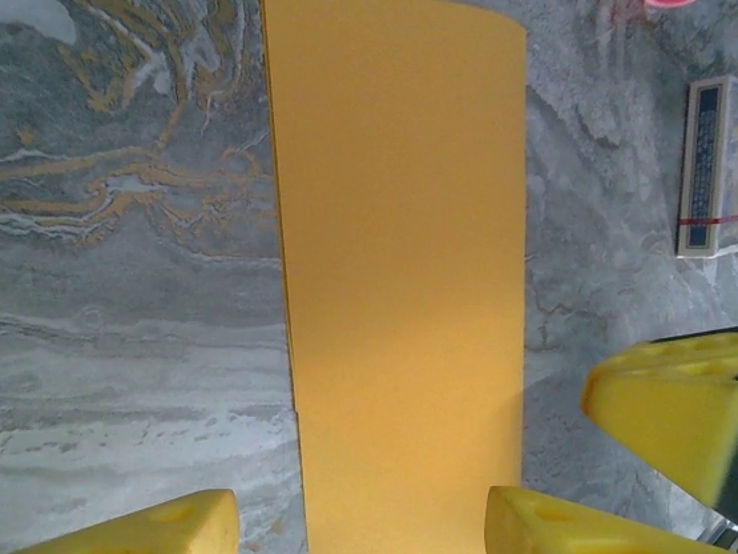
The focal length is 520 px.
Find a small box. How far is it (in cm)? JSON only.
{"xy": [725, 105], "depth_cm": 25.3}
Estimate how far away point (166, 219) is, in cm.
10.9
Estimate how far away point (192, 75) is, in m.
0.108
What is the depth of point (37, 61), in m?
0.091
